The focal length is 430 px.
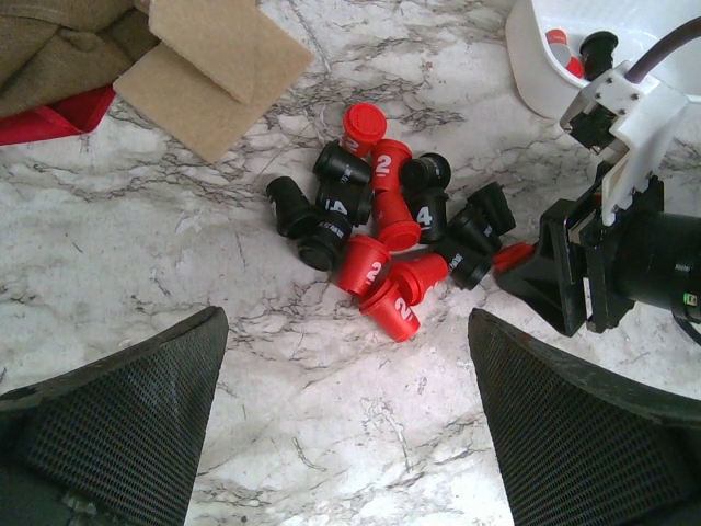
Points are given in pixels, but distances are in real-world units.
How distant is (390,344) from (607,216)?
174 mm

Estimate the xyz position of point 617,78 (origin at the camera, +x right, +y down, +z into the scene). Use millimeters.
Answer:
(143, -100, 227)

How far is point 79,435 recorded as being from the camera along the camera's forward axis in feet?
0.234

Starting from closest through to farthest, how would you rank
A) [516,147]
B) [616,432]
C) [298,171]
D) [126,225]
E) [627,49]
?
[616,432], [126,225], [298,171], [516,147], [627,49]

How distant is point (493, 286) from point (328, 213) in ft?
0.519

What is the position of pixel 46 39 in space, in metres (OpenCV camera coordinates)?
(-0.214, -0.158, 0.299)

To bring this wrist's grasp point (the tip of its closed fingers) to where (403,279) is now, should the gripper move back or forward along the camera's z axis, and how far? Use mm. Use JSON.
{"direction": "forward", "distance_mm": 172}

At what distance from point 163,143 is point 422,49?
0.893 feet

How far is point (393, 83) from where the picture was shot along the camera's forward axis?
416 mm

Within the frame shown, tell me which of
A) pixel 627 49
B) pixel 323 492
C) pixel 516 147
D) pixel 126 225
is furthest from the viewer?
pixel 627 49

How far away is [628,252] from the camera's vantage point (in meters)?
0.253

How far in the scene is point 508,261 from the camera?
0.353 metres

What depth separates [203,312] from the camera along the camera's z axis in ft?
0.448

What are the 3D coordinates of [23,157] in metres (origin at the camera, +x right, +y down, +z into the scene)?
(-0.246, -0.081, 0.319)

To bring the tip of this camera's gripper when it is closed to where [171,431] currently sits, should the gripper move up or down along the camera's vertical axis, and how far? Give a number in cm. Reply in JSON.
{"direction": "down", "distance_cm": 2.4}

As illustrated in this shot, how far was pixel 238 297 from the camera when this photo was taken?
1.060 ft

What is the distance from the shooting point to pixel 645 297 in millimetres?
253

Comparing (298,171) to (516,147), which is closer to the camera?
(298,171)

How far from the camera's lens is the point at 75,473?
0.070 meters

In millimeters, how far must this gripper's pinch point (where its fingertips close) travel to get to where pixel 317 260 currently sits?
178

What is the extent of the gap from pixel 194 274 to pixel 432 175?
0.201 meters

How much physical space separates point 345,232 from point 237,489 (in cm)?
19.5

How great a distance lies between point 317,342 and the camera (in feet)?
1.067

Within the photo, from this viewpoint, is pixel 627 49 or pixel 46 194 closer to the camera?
pixel 46 194

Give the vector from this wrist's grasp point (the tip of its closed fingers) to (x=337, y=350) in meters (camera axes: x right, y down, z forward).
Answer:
(-0.003, 0.047, 0.177)

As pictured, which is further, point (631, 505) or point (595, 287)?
point (595, 287)

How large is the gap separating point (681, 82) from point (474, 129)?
0.287m
